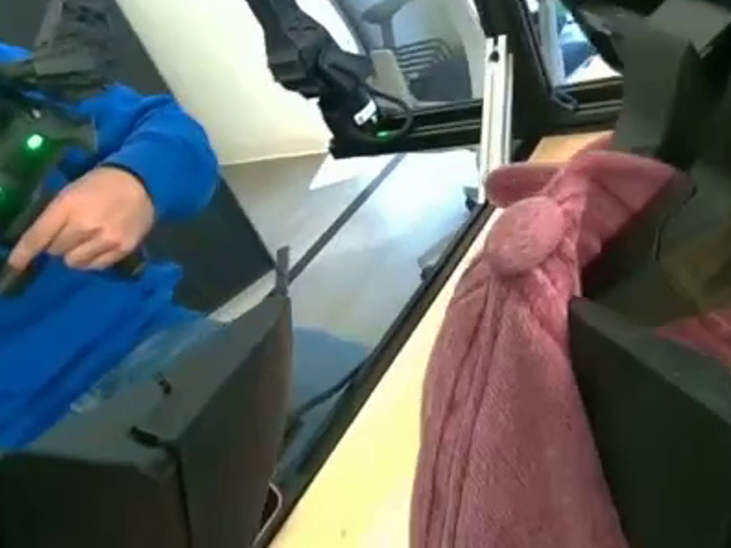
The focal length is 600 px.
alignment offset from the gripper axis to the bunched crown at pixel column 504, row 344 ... 1.2 centimeters to the right, 0.1 centimeters down
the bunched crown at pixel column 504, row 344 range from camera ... 10.2 centimeters
